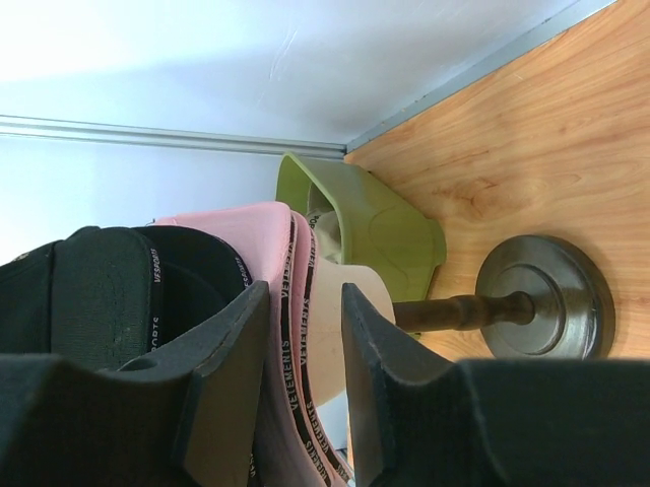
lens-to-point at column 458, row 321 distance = 36.9 centimeters
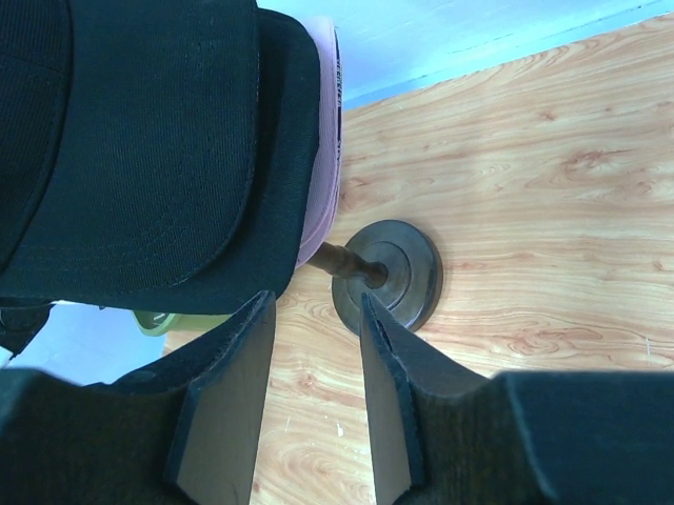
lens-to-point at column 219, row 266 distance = 18.4 centimeters
